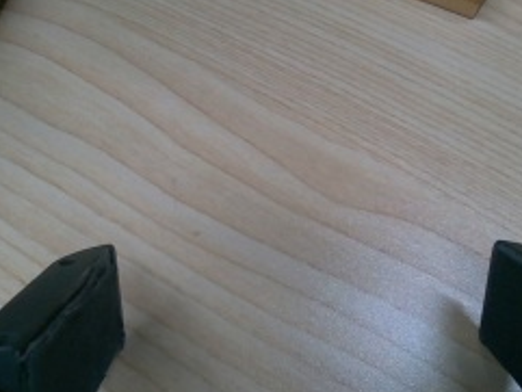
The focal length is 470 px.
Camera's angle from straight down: 33°
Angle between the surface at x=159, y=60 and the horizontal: 0°
